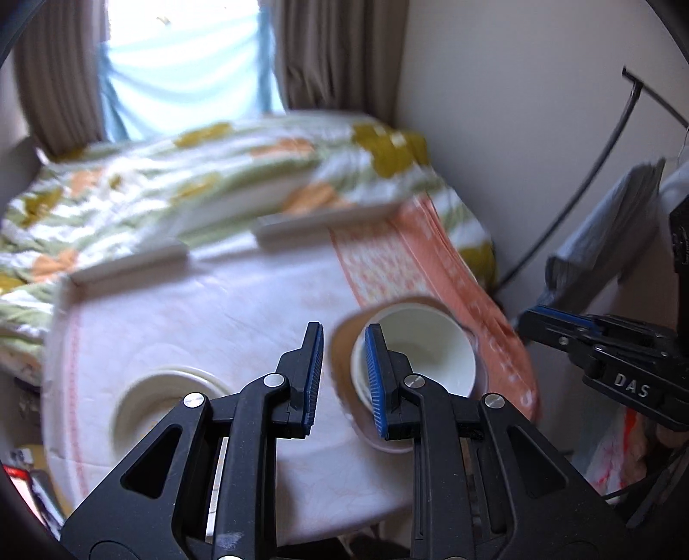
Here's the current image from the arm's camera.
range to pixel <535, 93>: 510 mm
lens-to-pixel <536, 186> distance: 629 mm
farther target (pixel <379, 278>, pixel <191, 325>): pixel <379, 278>
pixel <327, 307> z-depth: 334 mm
